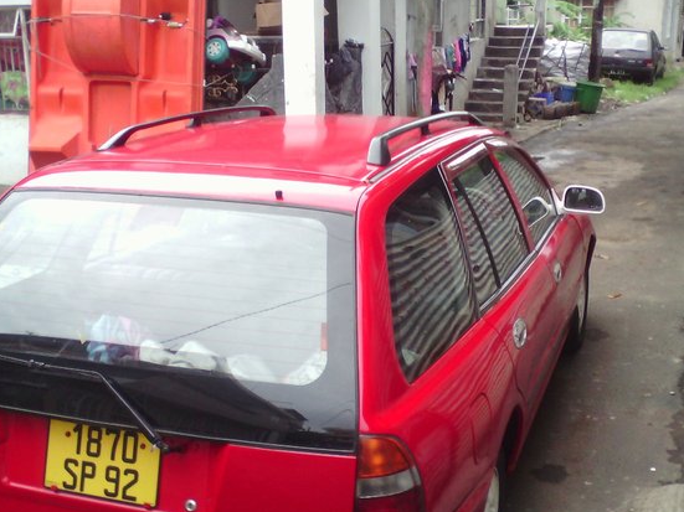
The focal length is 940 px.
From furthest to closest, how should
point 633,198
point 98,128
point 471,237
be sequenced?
point 633,198, point 98,128, point 471,237

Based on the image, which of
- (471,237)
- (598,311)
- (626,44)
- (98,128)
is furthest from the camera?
(626,44)

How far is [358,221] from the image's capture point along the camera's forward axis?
270 cm

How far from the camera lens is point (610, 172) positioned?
39.9 feet

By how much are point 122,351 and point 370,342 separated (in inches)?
27.0

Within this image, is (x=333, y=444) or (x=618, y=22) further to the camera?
(x=618, y=22)

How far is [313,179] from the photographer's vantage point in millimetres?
2865

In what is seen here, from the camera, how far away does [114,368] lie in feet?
8.29

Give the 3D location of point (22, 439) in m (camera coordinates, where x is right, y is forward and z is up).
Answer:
(-0.90, 2.61, -0.52)

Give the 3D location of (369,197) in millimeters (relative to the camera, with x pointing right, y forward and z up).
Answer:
(81, 2795, 173)

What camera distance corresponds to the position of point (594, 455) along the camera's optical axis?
14.6ft

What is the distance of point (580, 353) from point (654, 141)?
405 inches

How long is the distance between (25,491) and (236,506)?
0.64 m

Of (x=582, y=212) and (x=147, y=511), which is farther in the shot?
(x=582, y=212)

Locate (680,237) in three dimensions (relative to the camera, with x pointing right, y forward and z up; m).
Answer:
(3.13, 8.73, 0.17)

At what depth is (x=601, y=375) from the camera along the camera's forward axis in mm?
5417

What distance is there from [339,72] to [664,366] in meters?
6.58

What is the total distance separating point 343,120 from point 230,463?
2.12 meters

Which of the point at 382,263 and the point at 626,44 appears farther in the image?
the point at 626,44

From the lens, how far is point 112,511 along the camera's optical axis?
99.2 inches

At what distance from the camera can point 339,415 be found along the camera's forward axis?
2.39m

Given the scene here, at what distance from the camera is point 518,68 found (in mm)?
16861

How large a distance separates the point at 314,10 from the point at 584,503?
6922mm
